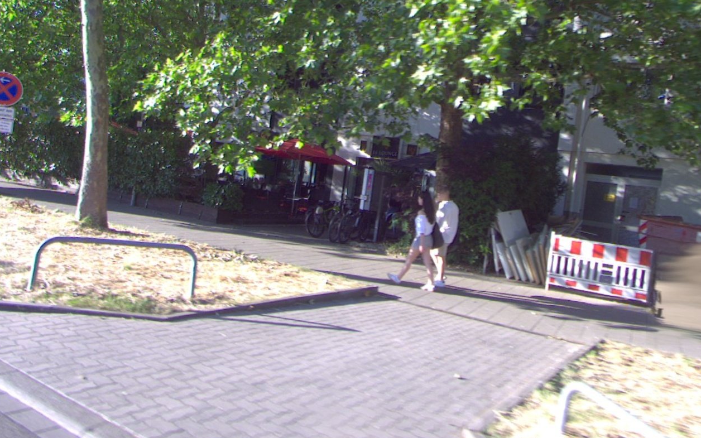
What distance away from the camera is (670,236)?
1066 centimetres

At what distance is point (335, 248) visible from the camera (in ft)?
44.2

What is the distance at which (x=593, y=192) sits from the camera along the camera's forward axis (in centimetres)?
1663

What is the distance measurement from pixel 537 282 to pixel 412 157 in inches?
268

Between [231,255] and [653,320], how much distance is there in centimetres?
706

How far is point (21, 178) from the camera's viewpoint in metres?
20.7

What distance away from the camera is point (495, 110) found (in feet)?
19.9

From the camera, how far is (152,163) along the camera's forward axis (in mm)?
16185

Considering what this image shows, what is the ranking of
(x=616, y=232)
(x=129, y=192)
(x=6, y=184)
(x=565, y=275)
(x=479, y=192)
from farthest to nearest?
(x=6, y=184), (x=129, y=192), (x=616, y=232), (x=565, y=275), (x=479, y=192)

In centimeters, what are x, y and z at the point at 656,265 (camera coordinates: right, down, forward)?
(552, 80, 977)

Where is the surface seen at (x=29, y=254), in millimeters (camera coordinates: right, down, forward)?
(-4028, 424, 7098)

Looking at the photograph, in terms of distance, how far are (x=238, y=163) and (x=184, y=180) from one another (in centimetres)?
752

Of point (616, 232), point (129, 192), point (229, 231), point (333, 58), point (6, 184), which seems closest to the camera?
point (333, 58)

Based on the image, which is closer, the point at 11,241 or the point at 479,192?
the point at 11,241

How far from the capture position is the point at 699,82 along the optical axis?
6634 mm

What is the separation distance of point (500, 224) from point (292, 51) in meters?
5.56

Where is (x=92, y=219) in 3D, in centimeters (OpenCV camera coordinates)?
(-451, 0, 987)

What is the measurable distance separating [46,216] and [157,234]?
7.86ft

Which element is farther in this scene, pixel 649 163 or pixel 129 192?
pixel 129 192

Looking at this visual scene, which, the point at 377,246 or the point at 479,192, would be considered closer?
the point at 479,192

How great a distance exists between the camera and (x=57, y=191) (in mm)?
19439

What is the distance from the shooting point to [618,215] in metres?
16.2

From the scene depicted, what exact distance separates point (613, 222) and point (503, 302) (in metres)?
9.07
